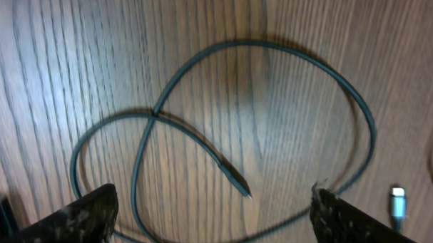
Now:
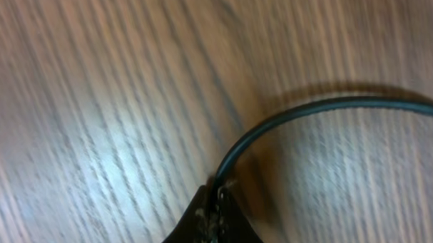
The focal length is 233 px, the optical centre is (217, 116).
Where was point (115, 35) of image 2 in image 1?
out of view
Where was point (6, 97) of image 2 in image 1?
out of view
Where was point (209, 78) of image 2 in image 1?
out of view
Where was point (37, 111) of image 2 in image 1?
out of view
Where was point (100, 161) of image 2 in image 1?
out of view
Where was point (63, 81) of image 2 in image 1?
out of view
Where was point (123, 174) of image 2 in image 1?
out of view
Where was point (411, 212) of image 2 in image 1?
[338, 46]
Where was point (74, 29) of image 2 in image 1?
out of view
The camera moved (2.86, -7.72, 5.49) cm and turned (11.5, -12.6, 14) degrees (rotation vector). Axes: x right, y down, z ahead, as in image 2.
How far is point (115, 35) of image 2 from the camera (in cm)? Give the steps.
In image 1: out of view, so can't triangulate
Depth ≈ 9.1 cm
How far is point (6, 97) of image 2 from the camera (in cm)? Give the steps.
In image 1: out of view, so can't triangulate
Depth ≈ 10.0 cm
